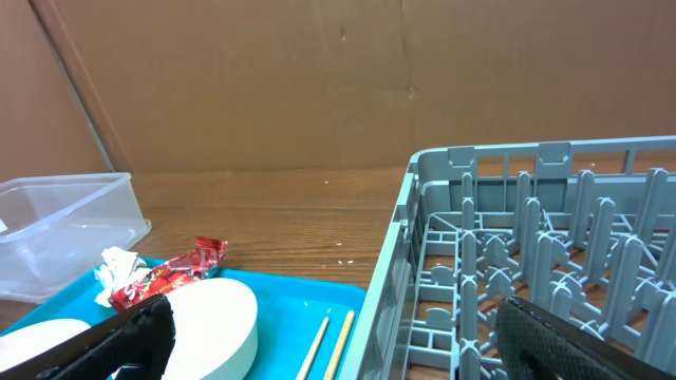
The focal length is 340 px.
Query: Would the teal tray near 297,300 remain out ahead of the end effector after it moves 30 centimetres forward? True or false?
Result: False
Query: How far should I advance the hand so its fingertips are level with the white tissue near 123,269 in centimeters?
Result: Approx. 25.9 centimetres
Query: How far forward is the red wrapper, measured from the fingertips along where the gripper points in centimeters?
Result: Approx. 25.7 centimetres
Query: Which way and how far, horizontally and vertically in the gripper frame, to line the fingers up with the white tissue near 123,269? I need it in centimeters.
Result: Left by 25.8 centimetres; down by 18.8 centimetres
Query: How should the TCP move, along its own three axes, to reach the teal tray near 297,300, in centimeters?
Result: Left by 4.1 centimetres; down by 18.8 centimetres; forward by 20.9 centimetres
